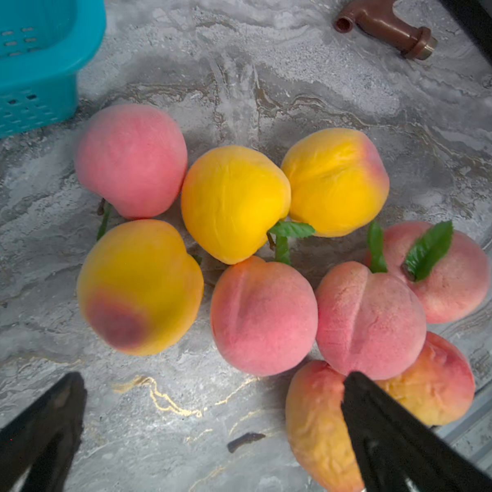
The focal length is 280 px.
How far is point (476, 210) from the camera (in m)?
0.296
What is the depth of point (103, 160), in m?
0.163
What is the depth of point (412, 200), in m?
0.281
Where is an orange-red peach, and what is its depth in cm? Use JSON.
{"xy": [264, 308], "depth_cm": 17.2}
